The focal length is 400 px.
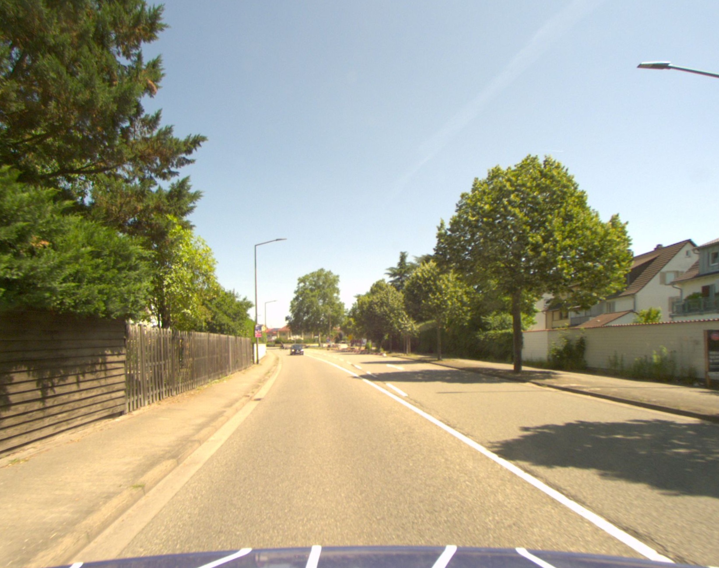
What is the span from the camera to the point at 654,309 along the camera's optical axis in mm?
42938

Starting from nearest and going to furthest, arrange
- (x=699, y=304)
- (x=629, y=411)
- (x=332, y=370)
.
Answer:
1. (x=629, y=411)
2. (x=332, y=370)
3. (x=699, y=304)

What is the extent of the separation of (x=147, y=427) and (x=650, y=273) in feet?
170

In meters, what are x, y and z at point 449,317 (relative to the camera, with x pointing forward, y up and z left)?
(27.17, -2.32, -5.74)

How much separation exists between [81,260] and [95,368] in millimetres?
2197

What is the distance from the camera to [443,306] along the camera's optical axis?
26.9m

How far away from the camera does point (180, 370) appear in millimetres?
10719

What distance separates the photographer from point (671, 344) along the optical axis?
45.7 feet

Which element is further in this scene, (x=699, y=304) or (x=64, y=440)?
(x=699, y=304)

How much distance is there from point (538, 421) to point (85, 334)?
927 cm

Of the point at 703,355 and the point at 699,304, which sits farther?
the point at 699,304

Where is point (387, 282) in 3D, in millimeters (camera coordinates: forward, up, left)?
(65453, -75, -3987)

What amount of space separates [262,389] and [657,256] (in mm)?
50258

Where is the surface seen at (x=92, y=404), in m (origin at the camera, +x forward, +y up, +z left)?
(6.21, -2.05, 4.65)

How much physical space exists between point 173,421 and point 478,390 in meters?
10.9

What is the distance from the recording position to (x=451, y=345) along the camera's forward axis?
3815cm

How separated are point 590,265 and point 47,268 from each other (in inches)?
598

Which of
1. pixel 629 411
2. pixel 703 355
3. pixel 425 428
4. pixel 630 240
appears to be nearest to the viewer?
pixel 425 428

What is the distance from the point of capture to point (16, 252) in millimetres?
4016

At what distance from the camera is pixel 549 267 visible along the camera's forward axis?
46.9 ft

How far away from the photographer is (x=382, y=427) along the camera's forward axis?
8.15 metres

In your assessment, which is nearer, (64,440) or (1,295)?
(1,295)

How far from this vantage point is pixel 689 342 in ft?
43.6
